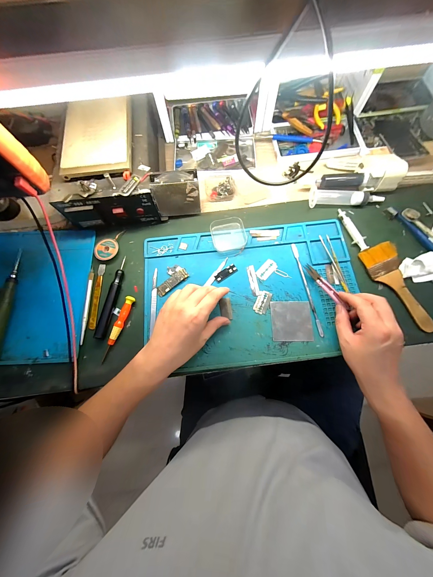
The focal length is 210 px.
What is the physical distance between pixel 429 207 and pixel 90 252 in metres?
0.666

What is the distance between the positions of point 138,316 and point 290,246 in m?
0.308

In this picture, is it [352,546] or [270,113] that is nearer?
[352,546]

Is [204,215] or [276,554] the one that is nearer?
[276,554]

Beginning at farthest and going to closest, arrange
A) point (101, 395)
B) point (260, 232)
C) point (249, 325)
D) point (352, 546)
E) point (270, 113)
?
point (270, 113) → point (260, 232) → point (249, 325) → point (101, 395) → point (352, 546)

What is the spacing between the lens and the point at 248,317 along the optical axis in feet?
1.204

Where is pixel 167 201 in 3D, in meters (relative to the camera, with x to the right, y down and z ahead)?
(-0.090, -0.158, 0.387)

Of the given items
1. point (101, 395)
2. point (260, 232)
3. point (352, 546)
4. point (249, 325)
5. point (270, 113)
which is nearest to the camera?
point (352, 546)

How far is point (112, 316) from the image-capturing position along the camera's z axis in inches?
14.68

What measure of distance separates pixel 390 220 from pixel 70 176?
0.585 metres

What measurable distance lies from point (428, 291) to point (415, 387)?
1299 millimetres

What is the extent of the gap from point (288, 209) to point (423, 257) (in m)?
0.255

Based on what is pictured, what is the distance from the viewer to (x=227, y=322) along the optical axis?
0.350m

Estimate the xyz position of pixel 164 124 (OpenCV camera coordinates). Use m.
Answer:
(-0.109, -0.345, 0.447)

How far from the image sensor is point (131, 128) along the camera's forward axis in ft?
1.251

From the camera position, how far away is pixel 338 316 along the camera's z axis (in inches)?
13.54

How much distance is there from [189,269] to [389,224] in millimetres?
397

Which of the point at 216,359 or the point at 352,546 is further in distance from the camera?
the point at 216,359

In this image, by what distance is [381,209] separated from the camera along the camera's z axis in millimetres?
421

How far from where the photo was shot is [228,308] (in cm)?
37.2

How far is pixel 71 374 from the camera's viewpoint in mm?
341

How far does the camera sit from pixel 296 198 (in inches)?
17.18

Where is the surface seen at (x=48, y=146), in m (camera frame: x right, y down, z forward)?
(-0.371, -0.315, 0.471)
